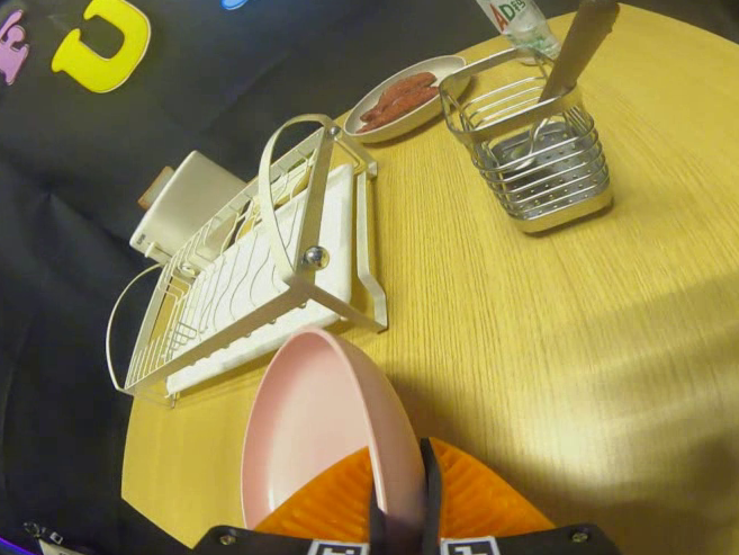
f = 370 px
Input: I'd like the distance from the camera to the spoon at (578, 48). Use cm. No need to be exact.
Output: 10 centimeters.
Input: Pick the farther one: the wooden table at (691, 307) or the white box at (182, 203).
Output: The white box.
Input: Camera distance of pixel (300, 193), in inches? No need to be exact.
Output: 21 inches.
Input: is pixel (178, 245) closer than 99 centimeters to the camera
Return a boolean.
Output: True
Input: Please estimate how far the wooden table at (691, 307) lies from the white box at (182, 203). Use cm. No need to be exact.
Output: 67 centimeters.
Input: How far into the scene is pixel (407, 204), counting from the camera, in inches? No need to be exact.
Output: 15 inches.
